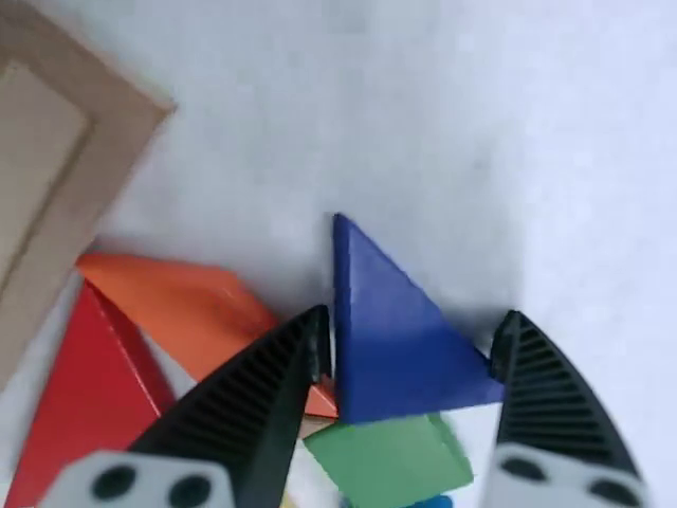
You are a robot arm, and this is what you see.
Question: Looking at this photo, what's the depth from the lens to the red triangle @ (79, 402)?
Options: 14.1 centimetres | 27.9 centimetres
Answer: 14.1 centimetres

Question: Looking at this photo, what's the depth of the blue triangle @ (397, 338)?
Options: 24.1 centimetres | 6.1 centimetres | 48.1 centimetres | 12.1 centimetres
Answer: 12.1 centimetres

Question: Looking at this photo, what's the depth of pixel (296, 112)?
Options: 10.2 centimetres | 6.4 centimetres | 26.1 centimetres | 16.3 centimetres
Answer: 10.2 centimetres

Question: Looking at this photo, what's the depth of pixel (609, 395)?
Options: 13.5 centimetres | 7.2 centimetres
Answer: 13.5 centimetres

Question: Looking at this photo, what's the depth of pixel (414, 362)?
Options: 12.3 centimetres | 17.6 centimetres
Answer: 12.3 centimetres

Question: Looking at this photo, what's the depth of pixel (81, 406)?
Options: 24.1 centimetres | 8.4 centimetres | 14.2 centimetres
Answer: 14.2 centimetres

